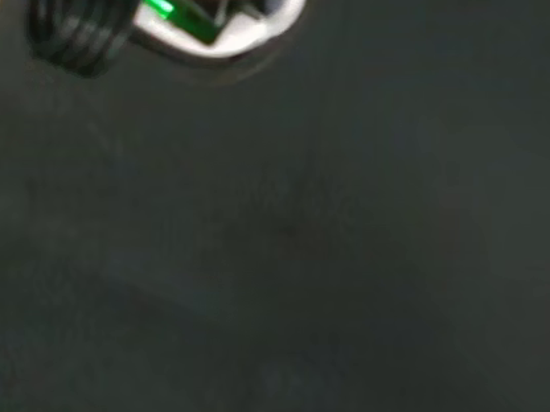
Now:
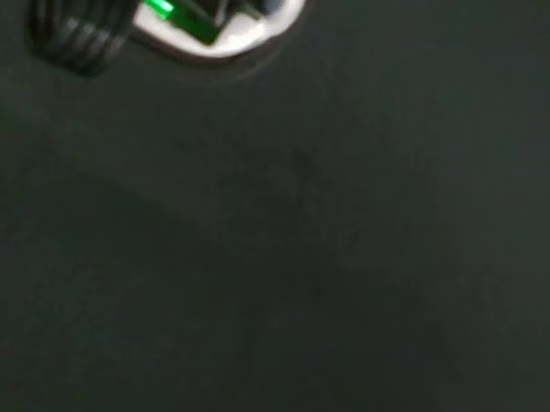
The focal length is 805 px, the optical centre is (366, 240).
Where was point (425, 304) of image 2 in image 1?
[425, 352]
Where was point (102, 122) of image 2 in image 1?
[78, 213]
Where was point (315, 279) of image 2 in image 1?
[307, 339]
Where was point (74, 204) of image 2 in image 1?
[56, 294]
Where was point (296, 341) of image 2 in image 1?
[293, 403]
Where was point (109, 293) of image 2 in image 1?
[97, 377]
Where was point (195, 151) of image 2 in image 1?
[173, 229]
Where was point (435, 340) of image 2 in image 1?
[440, 387]
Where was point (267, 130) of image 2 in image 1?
[245, 200]
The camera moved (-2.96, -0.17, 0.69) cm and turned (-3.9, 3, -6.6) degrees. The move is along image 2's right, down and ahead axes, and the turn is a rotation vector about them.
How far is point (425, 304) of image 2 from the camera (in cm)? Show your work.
In image 1: (425, 352)
Lens distortion: small
Corrected for the turn = (425, 352) rotated by (3.9, -3, 6.6) degrees = (373, 300)
Parallax in x = 373 - 425 = -52 px
Pixels from centre = 373 - 366 = 7 px
Depth = (focal length * move right - pixels from centre * move ahead) / parallax = (805 * (-2.96) - 7 * 0.69) / (-52) = (-2382.8 - 4.83) / (-52) = -2387.63 / (-52) = 45.9 cm
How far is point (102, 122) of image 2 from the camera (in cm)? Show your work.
In image 1: (78, 213)
Lens distortion: small
Corrected for the turn = (78, 213) rotated by (3.9, -3, 6.6) degrees = (36, 121)
Parallax in x = 36 - 102 = -66 px
Pixels from centre = 36 - 366 = -330 px
Depth = (focal length * move right - pixels from centre * move ahead) / parallax = (805 * (-2.96) - (-330) * 0.69) / (-66) = (-2382.8 - (-227.7)) / (-66) = -2155.1 / (-66) = 32.7 cm
